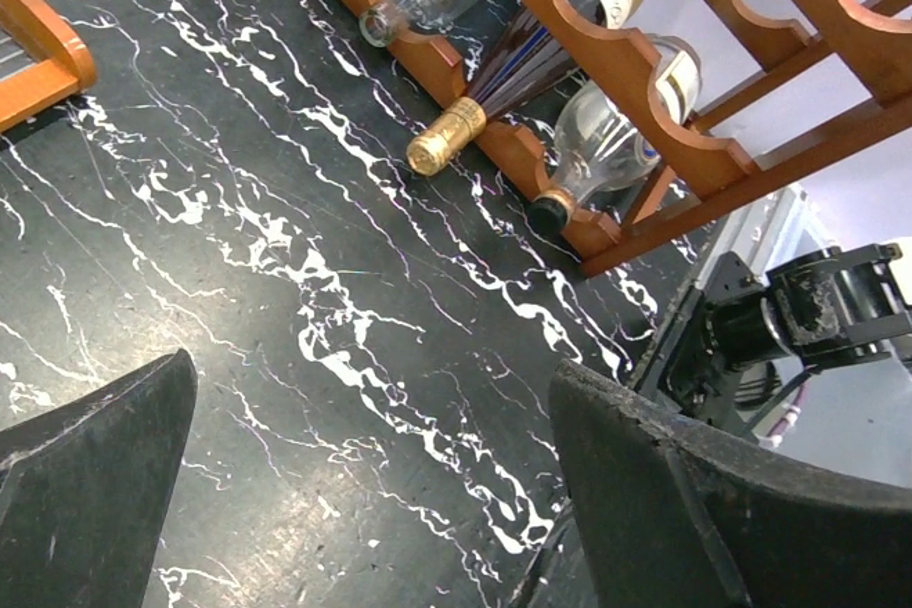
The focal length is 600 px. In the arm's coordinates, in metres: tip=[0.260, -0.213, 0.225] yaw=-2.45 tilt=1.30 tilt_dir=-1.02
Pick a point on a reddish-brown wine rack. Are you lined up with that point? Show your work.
Reddish-brown wine rack: at (894, 51)
Going straight down, the gripper lands at: (201, 465)
Gap right in the picture ≈ 0.272 m
Gap up in the picture ≈ 0.188 m
Picture right, in the arm's axes = (cos(yaw), sin(yaw)) = (cos(-2.45), sin(-2.45)) = (-0.770, -0.638)
Picture up, in the arm's axes = (-sin(yaw), cos(yaw)) = (0.638, -0.770)
Move = gap right * picture right + gap up * picture up = 0.272 * (-0.770, -0.638) + 0.188 * (0.638, -0.770) = (-0.089, -0.318) m
New position = tip + move = (0.260, -0.213) + (-0.089, -0.318) = (0.171, -0.531) m
Distance to move = sqrt((-0.089)^2 + (-0.318)^2) = 0.330 m
Lined up (within 0.02 m)? 0.330 >= 0.02, so no
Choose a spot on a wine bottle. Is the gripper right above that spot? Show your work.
Wine bottle: at (527, 64)
Going straight down, the gripper lands at: (201, 465)
Gap right in the picture ≈ 0.199 m
Gap up in the picture ≈ 0.301 m
Picture right, in the arm's axes = (cos(yaw), sin(yaw)) = (cos(-2.45), sin(-2.45)) = (-0.770, -0.638)
Picture up, in the arm's axes = (-sin(yaw), cos(yaw)) = (0.638, -0.770)
Move = gap right * picture right + gap up * picture up = 0.199 * (-0.770, -0.638) + 0.301 * (0.638, -0.770) = (0.039, -0.359) m
New position = tip + move = (0.260, -0.213) + (0.039, -0.359) = (0.299, -0.572) m
Distance to move = sqrt(0.039^2 + (-0.359)^2) = 0.361 m
Lined up (within 0.02 m)? 0.361 >= 0.02, so no
